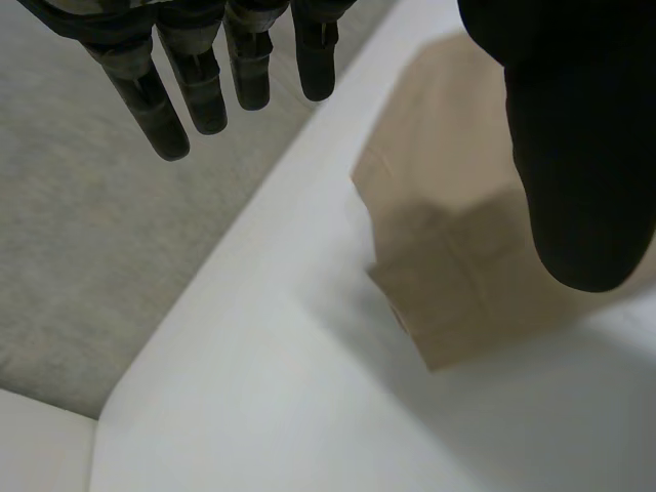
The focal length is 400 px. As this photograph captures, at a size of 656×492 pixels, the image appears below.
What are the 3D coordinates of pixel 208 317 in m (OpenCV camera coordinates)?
(-0.146, 0.082, 0.487)

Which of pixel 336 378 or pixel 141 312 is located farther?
pixel 141 312

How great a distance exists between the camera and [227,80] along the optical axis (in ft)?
1.804

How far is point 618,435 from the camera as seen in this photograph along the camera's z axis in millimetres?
165

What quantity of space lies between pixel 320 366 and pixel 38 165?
0.431 m

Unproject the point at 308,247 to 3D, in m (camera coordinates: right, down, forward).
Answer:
(-0.021, -0.002, 0.409)

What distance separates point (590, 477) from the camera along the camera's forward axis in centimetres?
16.3

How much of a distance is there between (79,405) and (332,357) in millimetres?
465

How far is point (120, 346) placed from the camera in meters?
0.575

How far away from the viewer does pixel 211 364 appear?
0.425 meters

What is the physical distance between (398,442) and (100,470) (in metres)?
0.416

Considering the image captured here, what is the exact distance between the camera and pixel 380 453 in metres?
0.237

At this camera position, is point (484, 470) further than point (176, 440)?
No

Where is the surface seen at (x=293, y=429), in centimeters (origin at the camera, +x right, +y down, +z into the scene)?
(-2.6, 13.5, 29.9)

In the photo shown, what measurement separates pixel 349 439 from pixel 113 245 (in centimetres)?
43.3

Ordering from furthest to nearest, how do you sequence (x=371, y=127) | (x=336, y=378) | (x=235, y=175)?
(x=235, y=175), (x=371, y=127), (x=336, y=378)

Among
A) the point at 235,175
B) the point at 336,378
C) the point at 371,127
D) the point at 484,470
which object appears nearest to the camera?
the point at 484,470

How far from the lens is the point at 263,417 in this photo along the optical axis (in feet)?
1.080

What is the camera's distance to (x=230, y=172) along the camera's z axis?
58.4 centimetres

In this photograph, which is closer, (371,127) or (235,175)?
(371,127)

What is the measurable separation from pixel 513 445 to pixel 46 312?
0.569 meters

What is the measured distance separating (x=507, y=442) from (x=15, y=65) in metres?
0.596

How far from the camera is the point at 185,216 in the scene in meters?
0.572
